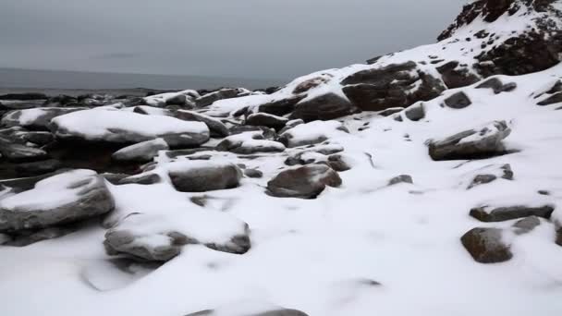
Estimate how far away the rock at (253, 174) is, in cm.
728.1
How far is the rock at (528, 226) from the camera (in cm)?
369.3
